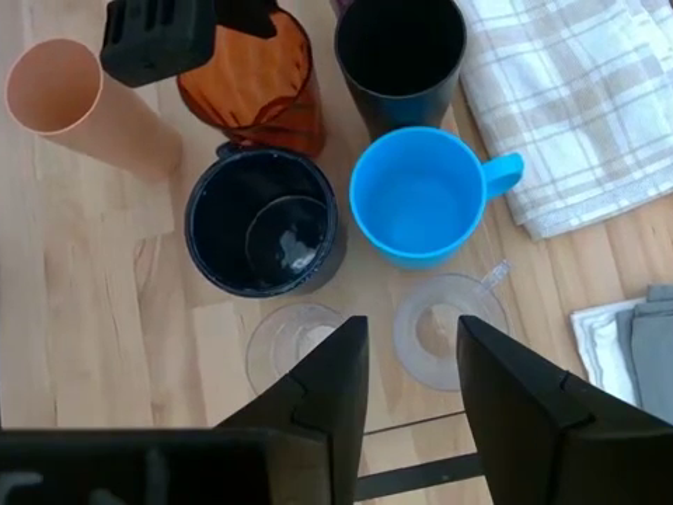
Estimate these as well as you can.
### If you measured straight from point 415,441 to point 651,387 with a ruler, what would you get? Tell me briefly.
201 mm or so.

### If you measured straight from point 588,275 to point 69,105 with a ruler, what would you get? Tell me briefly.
469 mm or so.

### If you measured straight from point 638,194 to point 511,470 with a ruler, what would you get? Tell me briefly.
386 mm or so.

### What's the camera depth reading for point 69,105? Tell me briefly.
Looks like 397 mm.

